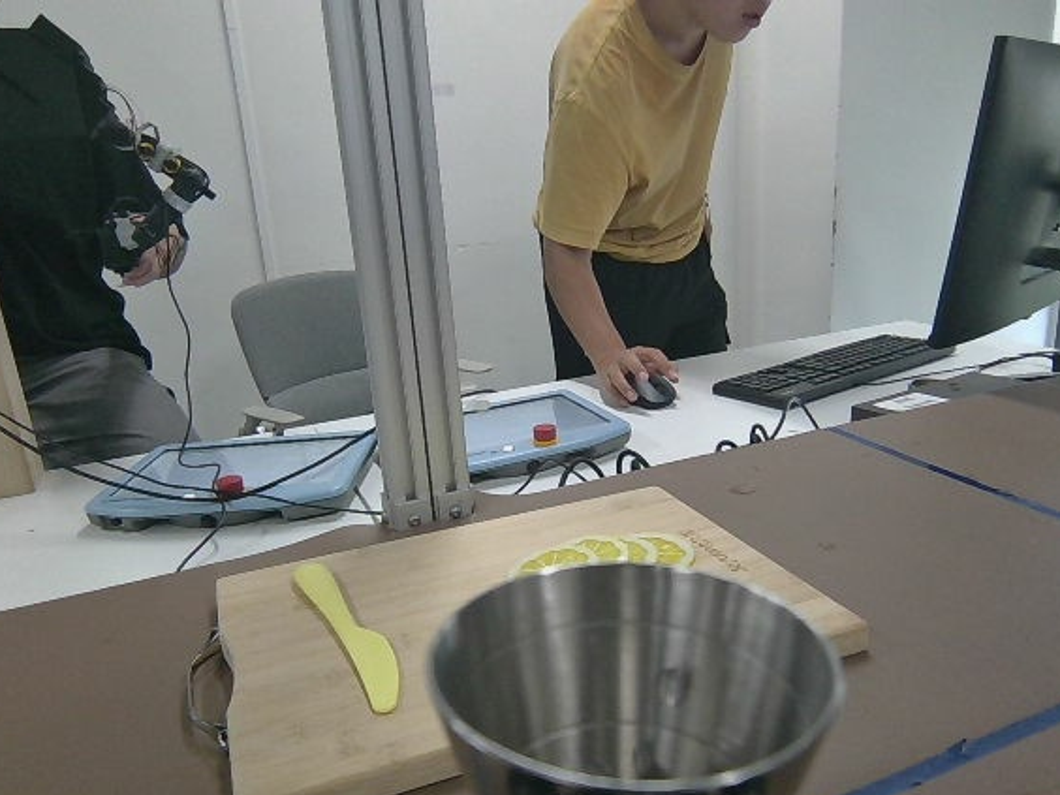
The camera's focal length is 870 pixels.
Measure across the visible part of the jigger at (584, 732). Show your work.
Physical span ≈ 4.1 cm
Opposite edges: (450, 732), (824, 732)
Apparent span = 824 - 450 = 374 px
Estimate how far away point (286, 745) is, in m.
0.404
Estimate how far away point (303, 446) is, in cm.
112.5
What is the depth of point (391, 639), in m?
0.486
